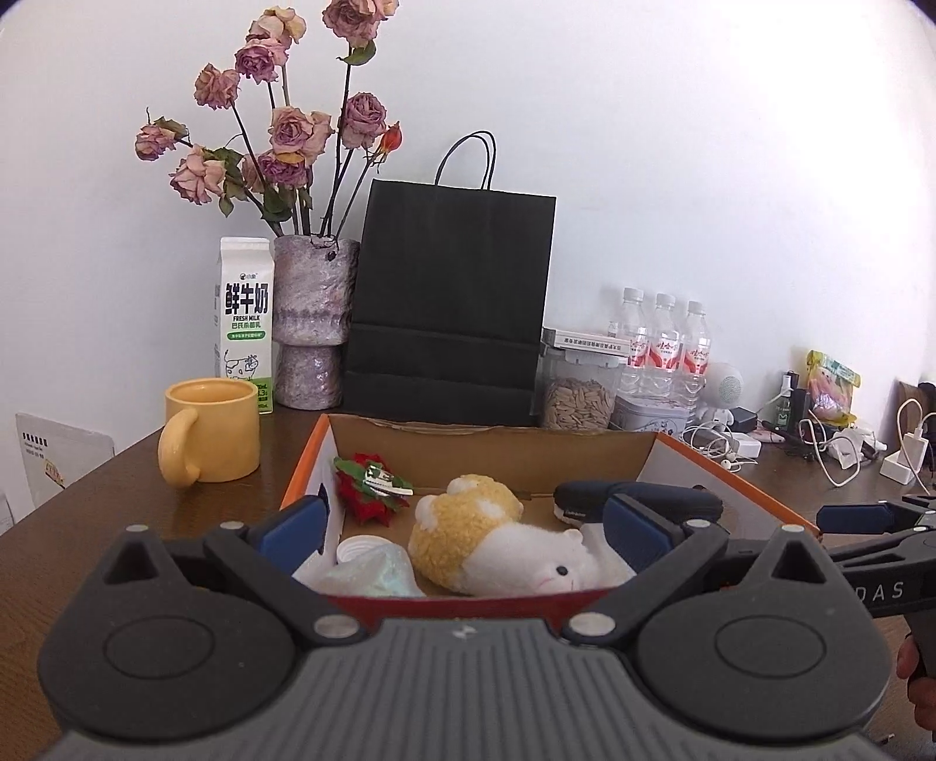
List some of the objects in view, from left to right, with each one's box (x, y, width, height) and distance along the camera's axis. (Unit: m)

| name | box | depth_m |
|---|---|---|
| dried pink rose | [135, 124, 41, 37] | 0.409 |
| yellow mug | [158, 378, 102, 110] | 0.331 |
| dried pink rose | [170, 145, 56, 60] | 0.396 |
| dried pink rose | [194, 63, 46, 46] | 0.395 |
| milk carton | [215, 237, 59, 176] | 0.491 |
| dried pink rose | [235, 38, 53, 45] | 0.343 |
| dried pink rose | [240, 155, 24, 38] | 0.528 |
| dried pink rose | [257, 150, 50, 38] | 0.432 |
| dried pink rose | [269, 107, 64, 59] | 0.405 |
| marbled vase | [272, 235, 88, 175] | 0.535 |
| red fabric flower | [336, 453, 72, 73] | 0.314 |
| dried pink rose | [341, 92, 46, 57] | 0.431 |
| black paper bag | [344, 153, 211, 272] | 0.565 |
| yellow and white plush toy | [408, 475, 192, 122] | 0.239 |
| clear plastic food jar | [541, 348, 82, 82] | 0.588 |
| plastic water bottle | [608, 287, 40, 108] | 0.664 |
| plastic water bottle | [641, 293, 40, 106] | 0.651 |
| plastic water bottle | [673, 301, 38, 111] | 0.656 |

